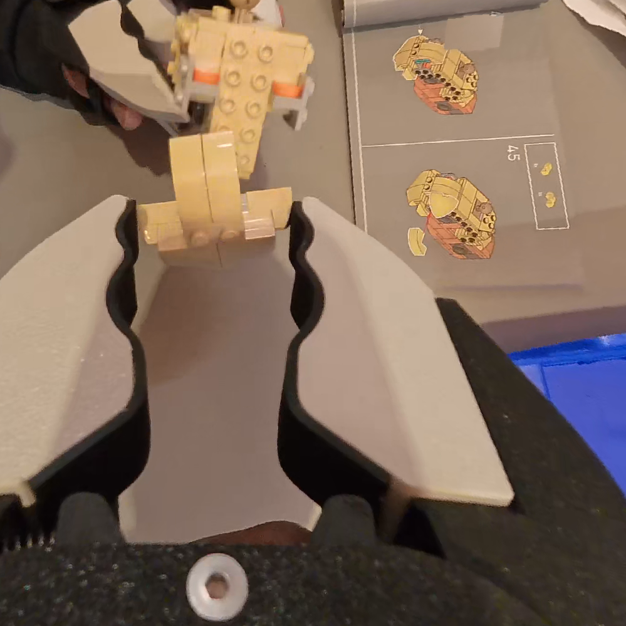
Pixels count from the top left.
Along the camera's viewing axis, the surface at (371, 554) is 5.9 cm out.
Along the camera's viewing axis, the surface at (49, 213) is 32.1 cm out.
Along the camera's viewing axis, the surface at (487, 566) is 6.5 cm out.
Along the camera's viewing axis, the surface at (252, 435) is 31.4 cm out.
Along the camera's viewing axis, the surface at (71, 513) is 5.8 cm out.
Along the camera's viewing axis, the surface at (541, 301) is 32.7 cm out.
